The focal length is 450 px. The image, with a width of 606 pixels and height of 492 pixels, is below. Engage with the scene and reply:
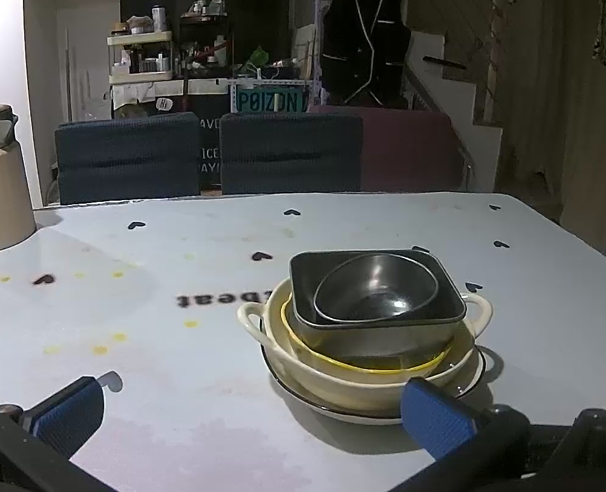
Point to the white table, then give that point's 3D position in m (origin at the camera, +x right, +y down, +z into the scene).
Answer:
[145, 319], at (-0.167, 0.078, 0.457)

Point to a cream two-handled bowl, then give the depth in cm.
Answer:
(336, 384), 30.8 cm

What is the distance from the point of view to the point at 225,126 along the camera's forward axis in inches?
43.16

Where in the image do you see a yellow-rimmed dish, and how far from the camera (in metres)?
[375,365], 0.332 metres

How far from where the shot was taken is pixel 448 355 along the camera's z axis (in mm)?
335

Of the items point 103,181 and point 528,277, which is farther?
point 103,181

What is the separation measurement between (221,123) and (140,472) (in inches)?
37.09

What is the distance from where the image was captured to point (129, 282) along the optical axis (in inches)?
20.71

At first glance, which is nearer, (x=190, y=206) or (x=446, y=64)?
(x=190, y=206)

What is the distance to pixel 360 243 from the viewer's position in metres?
0.67

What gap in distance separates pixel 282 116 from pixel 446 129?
146.4 cm

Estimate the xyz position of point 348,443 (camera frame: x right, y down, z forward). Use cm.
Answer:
(3.8, 15.1, 32.7)

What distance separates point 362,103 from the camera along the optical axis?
2.21 m

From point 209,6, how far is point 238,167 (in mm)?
1336

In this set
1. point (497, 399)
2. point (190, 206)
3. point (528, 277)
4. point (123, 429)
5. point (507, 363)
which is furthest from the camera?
point (190, 206)

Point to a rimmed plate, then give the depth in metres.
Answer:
[351,414], 0.318 metres

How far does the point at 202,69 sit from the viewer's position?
2.14 m

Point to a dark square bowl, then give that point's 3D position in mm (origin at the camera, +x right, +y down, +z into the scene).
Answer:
(375, 325), at (52, 56, 319)

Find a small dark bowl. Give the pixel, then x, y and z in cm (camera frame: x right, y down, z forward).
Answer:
(375, 292), at (6.2, 3.9, 38.4)

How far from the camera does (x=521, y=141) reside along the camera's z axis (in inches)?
113.87

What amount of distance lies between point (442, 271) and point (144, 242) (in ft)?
1.42

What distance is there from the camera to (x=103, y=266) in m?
0.56

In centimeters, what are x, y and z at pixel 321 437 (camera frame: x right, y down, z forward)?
(1.7, 14.8, 33.1)
